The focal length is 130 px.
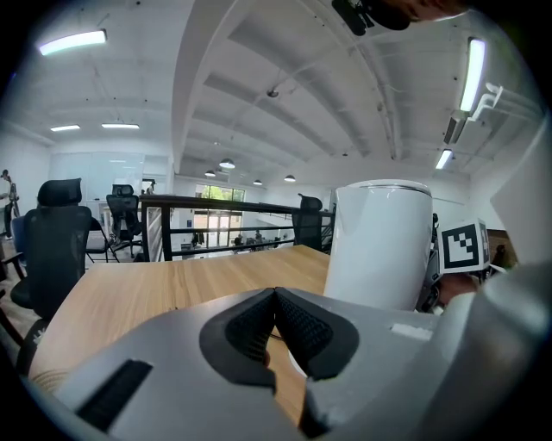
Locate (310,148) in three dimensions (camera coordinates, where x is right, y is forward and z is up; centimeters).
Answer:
(151.5, 504.9, 306.6)

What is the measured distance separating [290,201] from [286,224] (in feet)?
4.046

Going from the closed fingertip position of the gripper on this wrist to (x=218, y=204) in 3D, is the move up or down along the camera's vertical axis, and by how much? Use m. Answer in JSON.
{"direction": "up", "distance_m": 0.177}

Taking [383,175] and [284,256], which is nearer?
[284,256]

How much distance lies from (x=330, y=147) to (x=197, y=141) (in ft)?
17.870

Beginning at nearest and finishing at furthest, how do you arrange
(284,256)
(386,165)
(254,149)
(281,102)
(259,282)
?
(259,282) < (284,256) < (281,102) < (386,165) < (254,149)

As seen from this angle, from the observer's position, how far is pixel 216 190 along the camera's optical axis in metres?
6.383

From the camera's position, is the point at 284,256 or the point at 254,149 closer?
the point at 284,256

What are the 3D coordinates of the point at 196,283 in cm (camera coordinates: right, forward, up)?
(-26.6, 37.5, -21.5)

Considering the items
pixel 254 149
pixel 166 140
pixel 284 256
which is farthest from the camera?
pixel 254 149

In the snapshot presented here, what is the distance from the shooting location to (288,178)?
5741 millimetres

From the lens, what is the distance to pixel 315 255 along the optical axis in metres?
0.797

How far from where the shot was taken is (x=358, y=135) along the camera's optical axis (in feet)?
10.904

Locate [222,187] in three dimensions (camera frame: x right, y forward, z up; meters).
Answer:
(-2.802, 6.477, 1.739)

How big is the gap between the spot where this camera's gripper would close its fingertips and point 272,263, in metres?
0.529

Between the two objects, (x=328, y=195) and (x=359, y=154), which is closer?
(x=359, y=154)

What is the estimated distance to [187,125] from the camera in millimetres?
3274

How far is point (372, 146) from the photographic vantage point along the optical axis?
367.1 cm

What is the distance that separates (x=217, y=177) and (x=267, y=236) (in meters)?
4.260

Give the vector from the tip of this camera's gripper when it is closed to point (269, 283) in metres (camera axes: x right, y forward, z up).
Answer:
(-0.029, 0.338, -0.180)

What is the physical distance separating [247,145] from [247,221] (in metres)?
4.063

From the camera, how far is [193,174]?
5.756m

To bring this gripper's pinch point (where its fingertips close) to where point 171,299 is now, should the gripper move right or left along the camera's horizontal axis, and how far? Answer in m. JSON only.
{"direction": "left", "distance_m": 0.305}

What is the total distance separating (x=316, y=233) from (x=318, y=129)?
3991 millimetres

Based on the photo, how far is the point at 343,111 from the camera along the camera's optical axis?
2.490m

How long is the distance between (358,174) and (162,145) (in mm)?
7495

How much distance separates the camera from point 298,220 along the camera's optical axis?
1.205 meters
